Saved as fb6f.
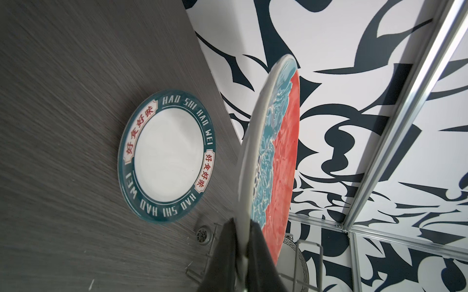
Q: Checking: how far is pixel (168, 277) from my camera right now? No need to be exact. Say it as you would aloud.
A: twenty-nine centimetres
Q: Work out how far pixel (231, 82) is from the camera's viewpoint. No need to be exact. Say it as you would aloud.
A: forty-two centimetres
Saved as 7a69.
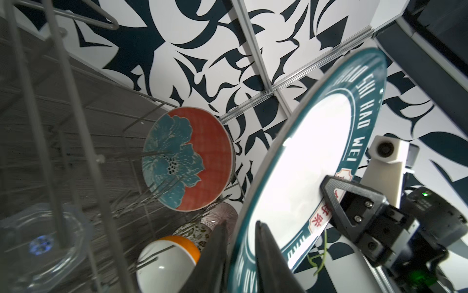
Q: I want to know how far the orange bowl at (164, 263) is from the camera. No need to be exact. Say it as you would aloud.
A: twenty-nine centimetres
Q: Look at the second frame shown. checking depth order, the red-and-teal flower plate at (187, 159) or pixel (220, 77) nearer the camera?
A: the red-and-teal flower plate at (187, 159)
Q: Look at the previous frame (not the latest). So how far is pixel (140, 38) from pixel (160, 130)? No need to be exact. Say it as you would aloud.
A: twelve centimetres
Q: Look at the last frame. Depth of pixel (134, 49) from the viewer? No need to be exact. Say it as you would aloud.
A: forty-six centimetres
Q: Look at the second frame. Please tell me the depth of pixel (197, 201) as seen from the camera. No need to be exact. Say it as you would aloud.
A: thirty-six centimetres
